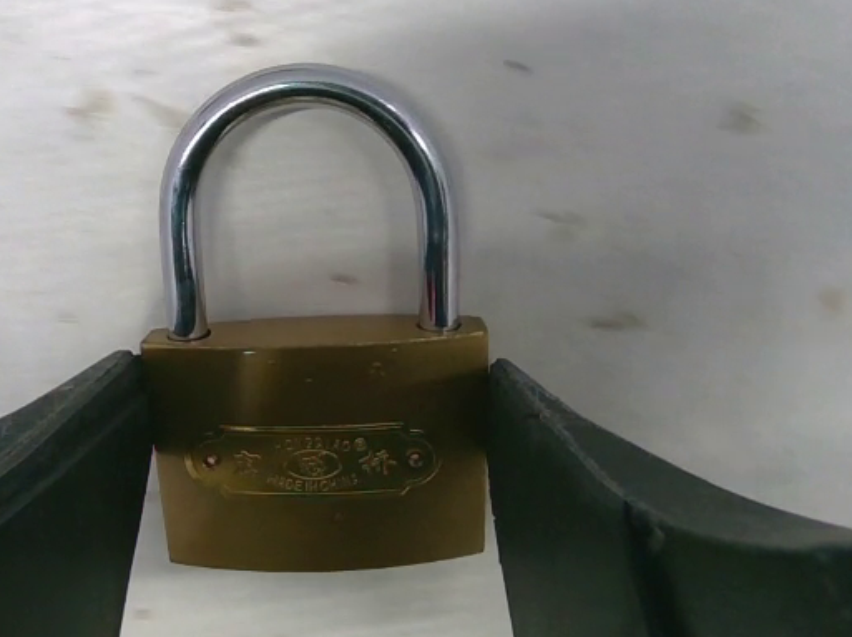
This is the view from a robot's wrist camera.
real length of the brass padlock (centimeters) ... 9.8
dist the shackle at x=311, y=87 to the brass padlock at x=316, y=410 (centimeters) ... 6.1
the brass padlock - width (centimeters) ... 6.1
